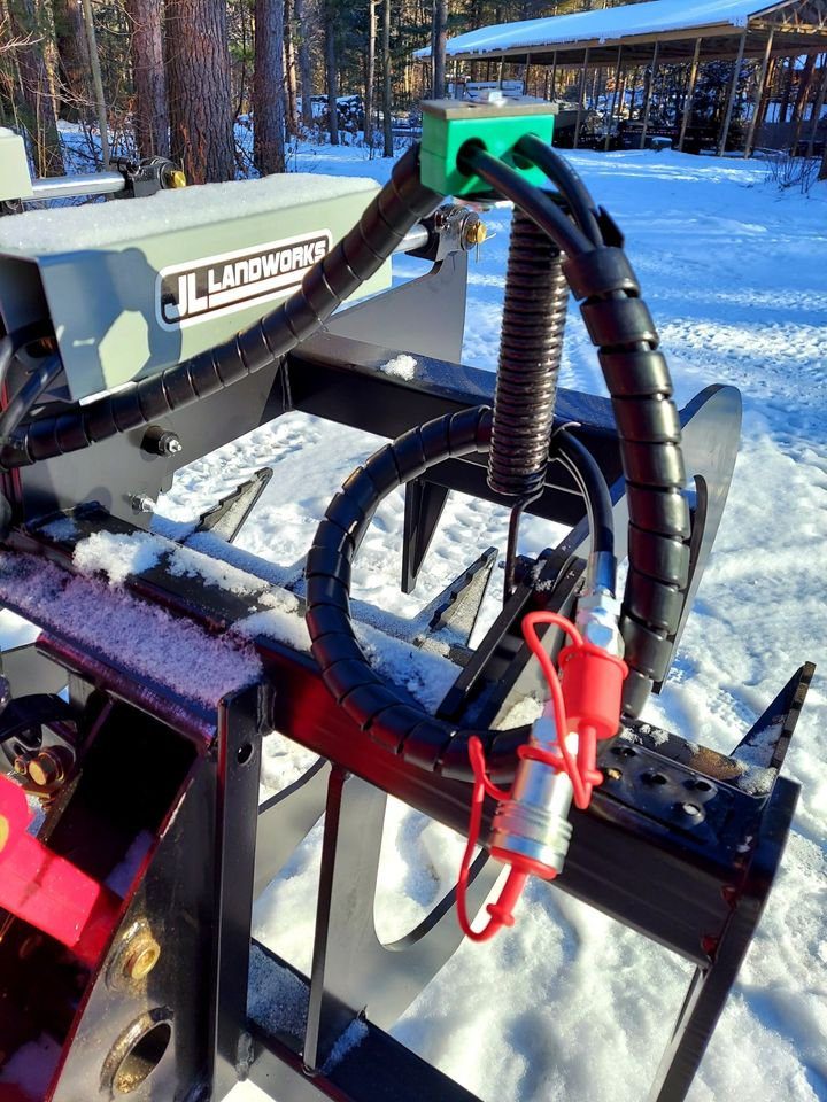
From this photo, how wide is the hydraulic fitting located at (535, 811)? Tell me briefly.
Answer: About 1.8 inches, judging by the image.
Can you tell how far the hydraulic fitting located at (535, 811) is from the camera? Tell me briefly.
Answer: About 27.7 inches.
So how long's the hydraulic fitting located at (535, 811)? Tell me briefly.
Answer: Looks like 3.9 inches.
